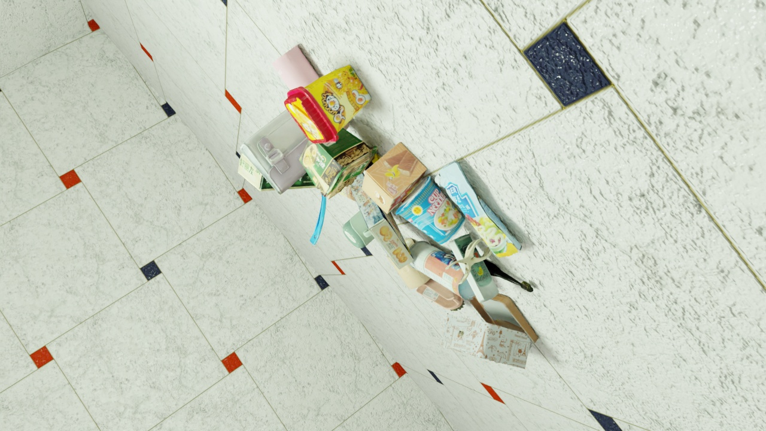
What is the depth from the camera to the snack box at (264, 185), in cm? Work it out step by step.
Edges: (238, 163), (314, 186)
Actual span parallel to the image plane ~ 20.4 cm
Span in the image = sqrt((314 - 238)**2 + (186 - 163)**2) = 79 px
Focal length ~ 550 px
Depth = focal length * actual span / span in the image = 550 * 20.4 / 79 = 142.0 cm
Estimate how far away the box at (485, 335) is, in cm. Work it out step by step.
Edges: (445, 337), (538, 337)
Actual span parallel to the image plane ~ 21.1 cm
Span in the image = 538 - 445 = 93 px
Depth = focal length * actual span / span in the image = 550 * 21.1 / 93 = 124.8 cm
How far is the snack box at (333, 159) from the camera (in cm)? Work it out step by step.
Edges: (312, 182), (364, 141)
Actual span parallel to the image plane ~ 13.4 cm
Span in the image = sqrt((364 - 312)**2 + (182 - 141)**2) = 66 px
Depth = focal length * actual span / span in the image = 550 * 13.4 / 66 = 111.7 cm
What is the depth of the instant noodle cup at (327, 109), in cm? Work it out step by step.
Edges: (298, 125), (362, 83)
Actual span parallel to the image plane ~ 14.3 cm
Span in the image = sqrt((362 - 298)**2 + (125 - 83)**2) = 77 px
Depth = focal length * actual span / span in the image = 550 * 14.3 / 77 = 102.1 cm
